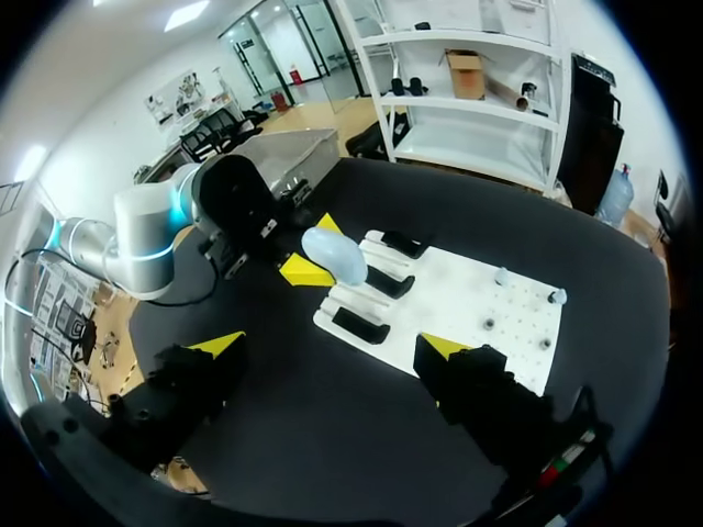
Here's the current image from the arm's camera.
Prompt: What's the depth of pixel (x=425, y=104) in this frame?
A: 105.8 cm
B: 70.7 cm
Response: A

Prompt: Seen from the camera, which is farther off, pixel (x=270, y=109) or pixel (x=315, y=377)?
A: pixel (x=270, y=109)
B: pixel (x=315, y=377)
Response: A

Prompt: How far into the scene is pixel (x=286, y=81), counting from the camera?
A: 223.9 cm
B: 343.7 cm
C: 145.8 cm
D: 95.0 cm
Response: B

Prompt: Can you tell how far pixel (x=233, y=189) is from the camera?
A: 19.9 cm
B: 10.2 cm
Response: A

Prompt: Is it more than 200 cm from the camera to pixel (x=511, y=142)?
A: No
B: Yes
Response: A

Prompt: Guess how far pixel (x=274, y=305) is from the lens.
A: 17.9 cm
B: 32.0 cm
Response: B

